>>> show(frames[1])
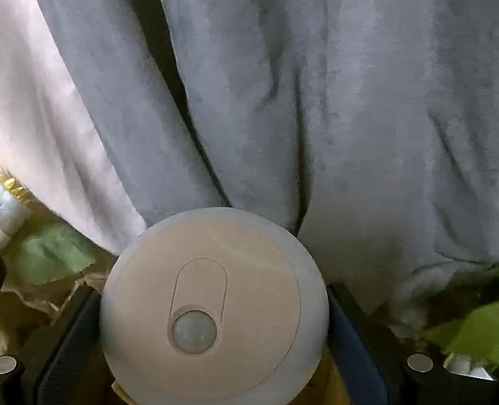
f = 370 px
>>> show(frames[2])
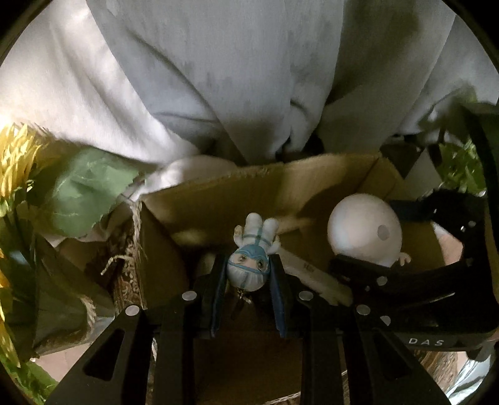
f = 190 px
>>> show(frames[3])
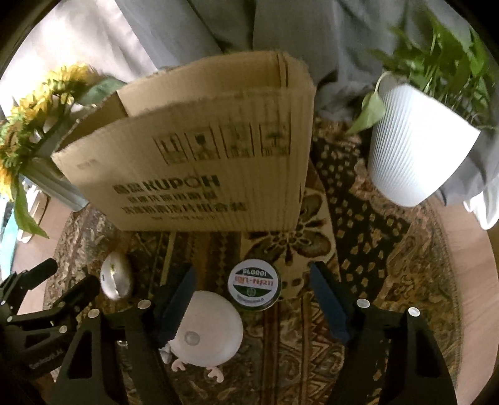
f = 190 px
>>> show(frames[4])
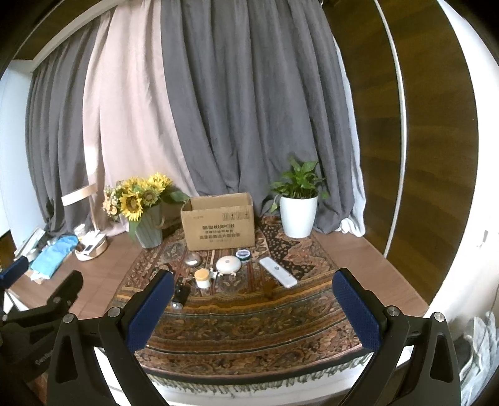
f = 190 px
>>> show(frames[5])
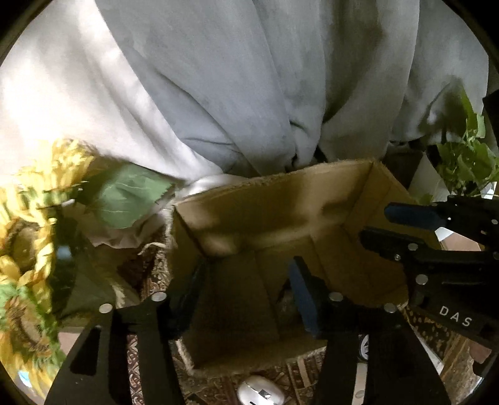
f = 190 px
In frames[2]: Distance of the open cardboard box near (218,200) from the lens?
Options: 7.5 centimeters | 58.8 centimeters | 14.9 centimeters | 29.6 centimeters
14.9 centimeters
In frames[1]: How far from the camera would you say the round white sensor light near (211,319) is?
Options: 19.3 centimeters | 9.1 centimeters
9.1 centimeters
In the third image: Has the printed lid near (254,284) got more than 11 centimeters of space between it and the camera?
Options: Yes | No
Yes
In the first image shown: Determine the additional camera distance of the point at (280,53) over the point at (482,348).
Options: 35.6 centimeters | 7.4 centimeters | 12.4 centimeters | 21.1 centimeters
7.4 centimeters
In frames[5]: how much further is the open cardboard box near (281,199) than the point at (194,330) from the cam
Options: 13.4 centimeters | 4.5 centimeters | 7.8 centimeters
7.8 centimeters
